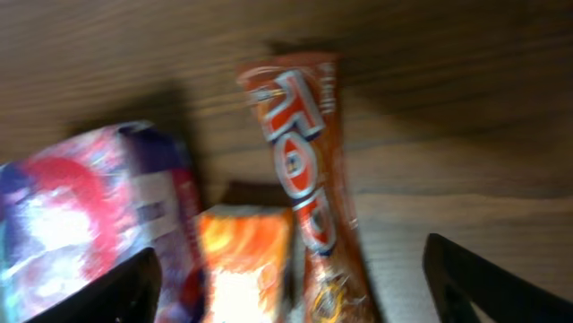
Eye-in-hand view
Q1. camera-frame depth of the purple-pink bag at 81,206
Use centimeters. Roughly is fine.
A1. 15 centimeters

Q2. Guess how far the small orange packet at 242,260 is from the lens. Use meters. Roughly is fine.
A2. 0.15 meters

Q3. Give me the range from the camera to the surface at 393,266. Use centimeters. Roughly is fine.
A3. 16 centimeters

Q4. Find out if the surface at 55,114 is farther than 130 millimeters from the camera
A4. Yes

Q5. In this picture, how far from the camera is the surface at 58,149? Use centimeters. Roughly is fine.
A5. 16 centimeters

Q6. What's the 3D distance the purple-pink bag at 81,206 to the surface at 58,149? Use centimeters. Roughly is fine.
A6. 4 centimeters

